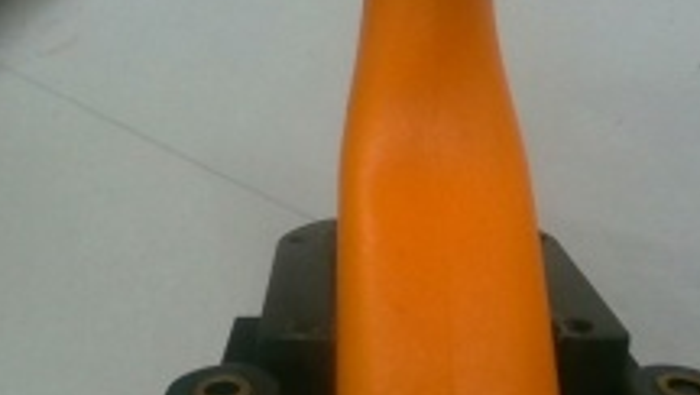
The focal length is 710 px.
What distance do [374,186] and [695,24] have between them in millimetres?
147

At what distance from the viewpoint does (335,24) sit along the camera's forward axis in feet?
0.82

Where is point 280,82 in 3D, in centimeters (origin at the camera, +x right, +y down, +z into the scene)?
(-2.4, -3.9, 24.2)

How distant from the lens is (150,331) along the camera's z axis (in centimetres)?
19.9

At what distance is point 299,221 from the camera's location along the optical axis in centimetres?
20.2

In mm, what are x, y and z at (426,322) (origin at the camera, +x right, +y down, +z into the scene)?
(8, 13, 75)

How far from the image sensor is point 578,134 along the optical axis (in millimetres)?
185

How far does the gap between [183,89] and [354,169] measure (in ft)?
0.61

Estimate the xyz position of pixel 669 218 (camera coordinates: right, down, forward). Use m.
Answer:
(0.073, 0.005, 0.162)

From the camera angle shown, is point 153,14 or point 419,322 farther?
point 153,14

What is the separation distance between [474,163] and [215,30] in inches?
8.25

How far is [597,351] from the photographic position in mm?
78

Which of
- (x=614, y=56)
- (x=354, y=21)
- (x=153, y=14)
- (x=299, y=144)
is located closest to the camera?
(x=614, y=56)

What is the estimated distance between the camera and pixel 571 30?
0.678ft

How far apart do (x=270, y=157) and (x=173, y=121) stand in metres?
0.05

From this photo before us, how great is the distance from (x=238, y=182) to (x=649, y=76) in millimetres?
122

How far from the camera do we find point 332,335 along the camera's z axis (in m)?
0.08

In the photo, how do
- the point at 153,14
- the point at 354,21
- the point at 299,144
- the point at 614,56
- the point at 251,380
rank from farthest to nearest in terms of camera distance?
the point at 153,14 → the point at 354,21 → the point at 299,144 → the point at 614,56 → the point at 251,380

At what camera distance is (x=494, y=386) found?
0.07 metres

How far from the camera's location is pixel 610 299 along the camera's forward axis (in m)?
0.15

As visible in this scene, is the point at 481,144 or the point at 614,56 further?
the point at 614,56

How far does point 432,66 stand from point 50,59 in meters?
0.26

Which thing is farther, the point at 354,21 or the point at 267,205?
the point at 354,21
